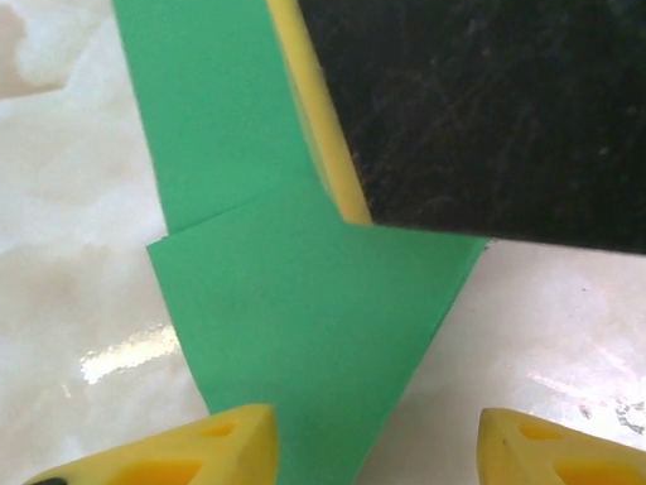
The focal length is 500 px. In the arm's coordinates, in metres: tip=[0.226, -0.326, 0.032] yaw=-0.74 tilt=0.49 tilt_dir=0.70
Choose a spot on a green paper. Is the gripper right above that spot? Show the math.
Green paper: at (309, 313)
Spot straight below the gripper: (373, 400)
Offset right in the image ≈ -0.015 m
Offset up in the image ≈ 0.020 m
Image right, in the arm's axes = (cos(yaw), sin(yaw)) = (cos(-0.74), sin(-0.74)) = (0.738, -0.674)
Image up, in the arm's axes = (-sin(yaw), cos(yaw)) = (0.674, 0.738)
Move = offset right * image right + offset up * image up = -0.015 * (0.738, -0.674) + 0.020 * (0.674, 0.738) = (0.002, 0.025) m
Target = tip + move = (0.226, -0.326) + (0.002, 0.025) = (0.228, -0.301) m
Distance to move = sqrt(0.002^2 + 0.025^2) = 0.025 m
Lined up (within 0.02 m)? 0.025 >= 0.02, so no
